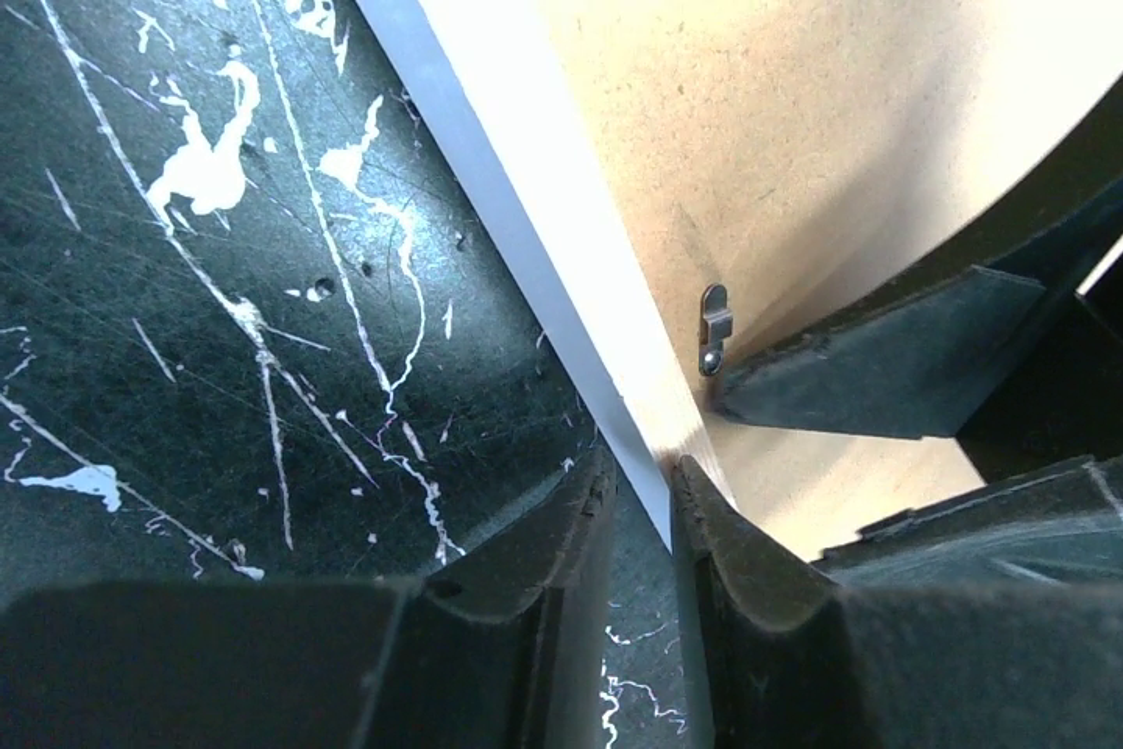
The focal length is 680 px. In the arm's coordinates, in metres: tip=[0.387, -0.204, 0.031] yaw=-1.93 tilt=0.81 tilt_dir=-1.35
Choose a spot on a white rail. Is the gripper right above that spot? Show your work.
White rail: at (517, 203)
Going straight down, the gripper lands at: (638, 461)
Gap right in the image ≈ -0.027 m
Gap up in the image ≈ 0.059 m
Image right, in the arm's axes = (cos(yaw), sin(yaw)) = (cos(-1.93), sin(-1.93)) = (-0.352, -0.936)
Image up, in the arm's axes = (-sin(yaw), cos(yaw)) = (0.936, -0.352)
Move = gap right × image right + gap up × image up = -0.027 × (-0.352, -0.936) + 0.059 × (0.936, -0.352) = (0.065, 0.005) m
Goal = tip + move = (0.387, -0.204) + (0.065, 0.005) = (0.452, -0.199) m
Length of the move = √(0.065² + 0.005²) = 0.065 m
Lined up (within 0.02 m)? 0.065 ≥ 0.02, so no
